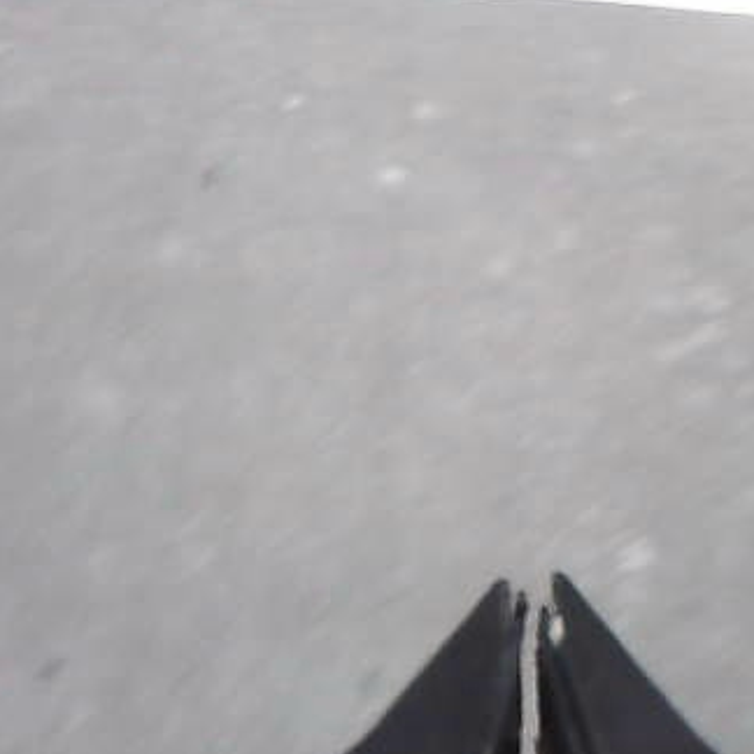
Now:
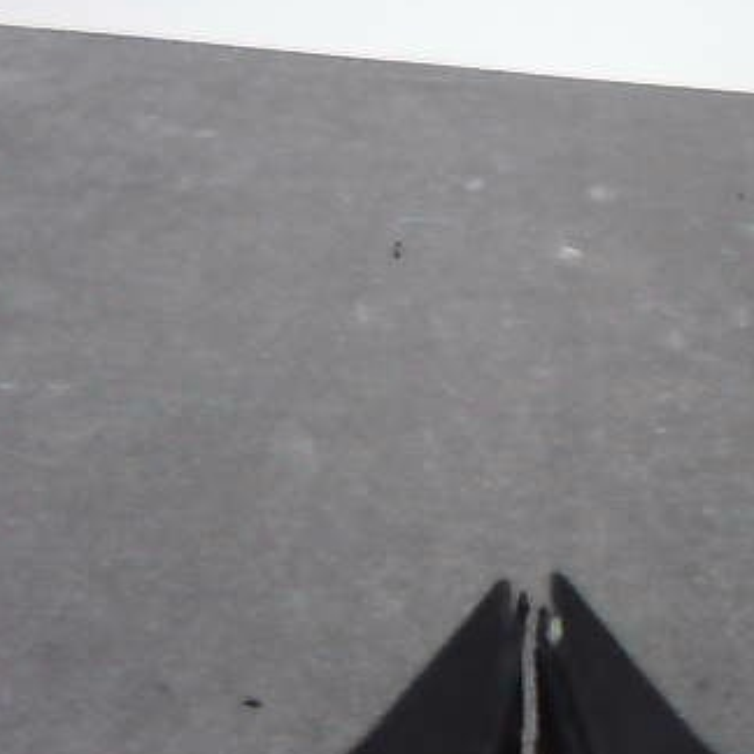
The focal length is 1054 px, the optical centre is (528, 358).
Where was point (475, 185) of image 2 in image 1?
[294, 103]
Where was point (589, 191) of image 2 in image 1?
[415, 109]
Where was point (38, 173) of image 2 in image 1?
out of view
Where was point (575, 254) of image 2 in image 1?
[398, 178]
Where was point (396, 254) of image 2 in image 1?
[208, 182]
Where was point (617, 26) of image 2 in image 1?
out of view
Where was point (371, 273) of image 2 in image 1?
[180, 203]
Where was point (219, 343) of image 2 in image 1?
[12, 286]
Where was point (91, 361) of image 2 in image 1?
out of view
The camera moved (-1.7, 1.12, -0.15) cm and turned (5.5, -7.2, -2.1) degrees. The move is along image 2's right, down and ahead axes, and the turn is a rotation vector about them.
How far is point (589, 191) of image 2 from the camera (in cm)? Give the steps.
In image 1: (415, 109)
Lens distortion: small
Without the rotation = (415, 109) rotated by (-5.5, 7.2, 2.1) degrees = (556, 213)
Parallax in x = 556 − 589 = -33 px
Pixels from centre = 556 − 528 = 28 px
Depth = (focal length × move right − pixels from centre × move ahead) ÷ parallax = (1054 × (-1.7) − 28 × (-0.15)) ÷ (-33) = (-1791.8 − (-4.2)) ÷ (-33) = -1787.6 ÷ (-33) = 54.2 cm
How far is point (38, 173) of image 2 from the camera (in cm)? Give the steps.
In image 1: out of view, so can't triangulate
Depth by eye ≈ 50.4 cm
